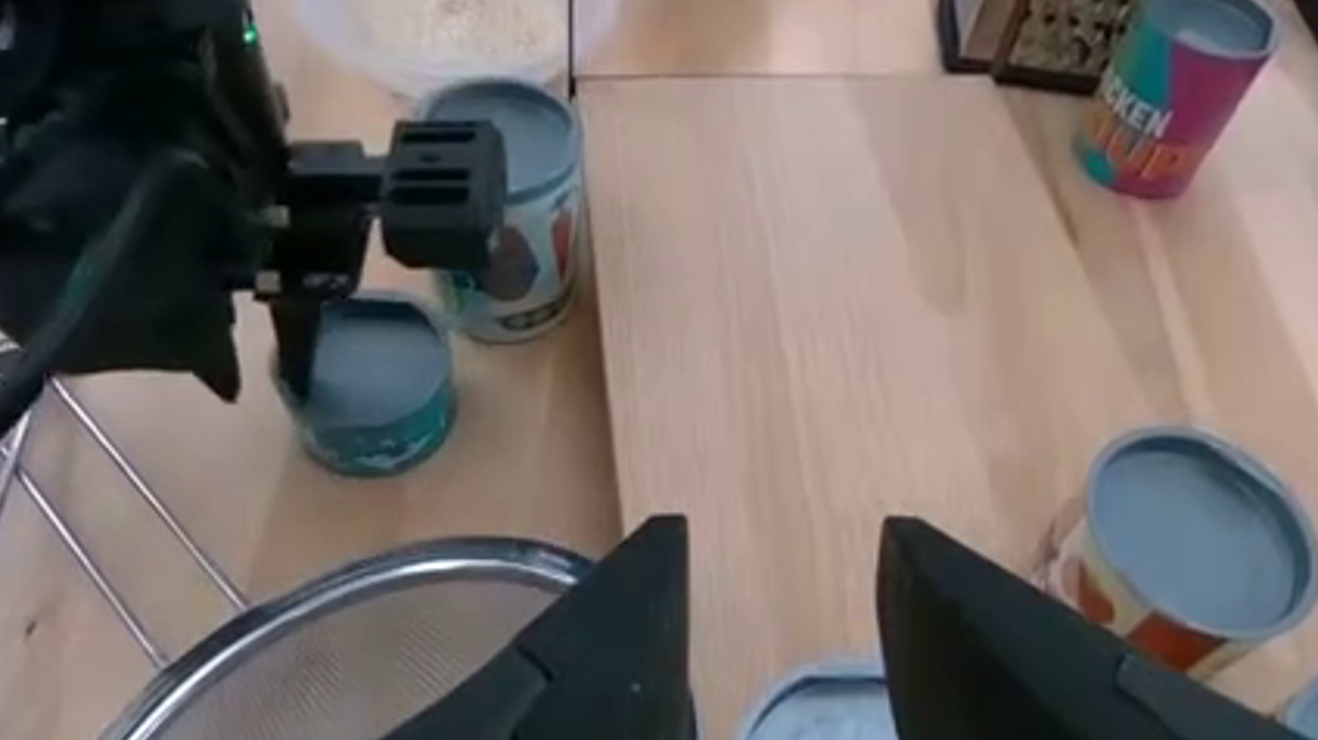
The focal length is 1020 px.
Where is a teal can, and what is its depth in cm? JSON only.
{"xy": [508, 303], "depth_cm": 39.6}
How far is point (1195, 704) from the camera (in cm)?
6.6
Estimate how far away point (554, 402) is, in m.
0.401
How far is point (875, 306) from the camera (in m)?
0.388
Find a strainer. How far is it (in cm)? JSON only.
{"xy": [340, 657], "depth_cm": 31.2}
